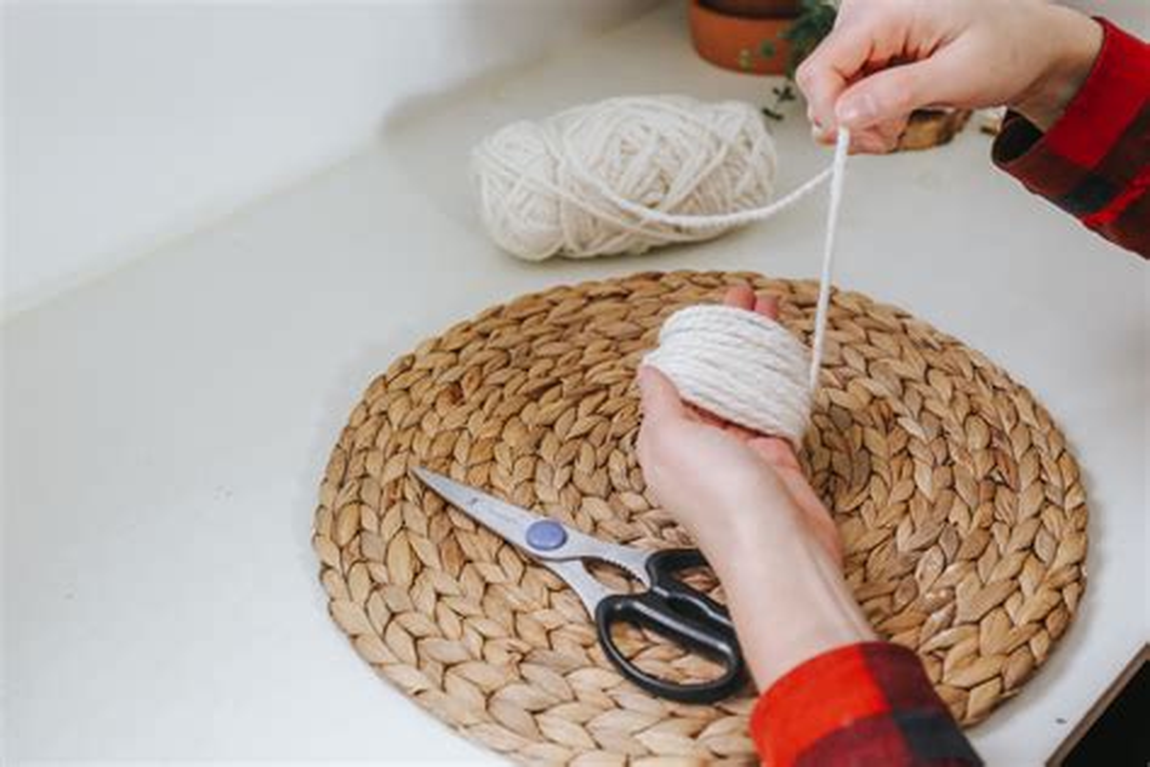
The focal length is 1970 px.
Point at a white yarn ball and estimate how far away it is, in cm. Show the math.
Pixel: (622, 175)
Edge pixels: (481, 197), (772, 151)
Apparent size = sqrt((772 - 481)**2 + (197 - 151)**2) = 295 px
Actual size ~ 18.1 cm
Depth = focal length * actual size / apparent size = 1970 * 18.1 / 295 = 120.9 cm
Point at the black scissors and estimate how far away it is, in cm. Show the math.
Pixel: (617, 608)
Edge pixels: (416, 469), (743, 673)
Apparent size = sqrt((743 - 416)**2 + (673 - 469)**2) = 385 px
Actual size ~ 18.4 cm
Depth = focal length * actual size / apparent size = 1970 * 18.4 / 385 = 94.2 cm
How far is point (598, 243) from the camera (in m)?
1.222
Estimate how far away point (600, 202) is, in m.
1.199
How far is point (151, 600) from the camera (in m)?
0.993
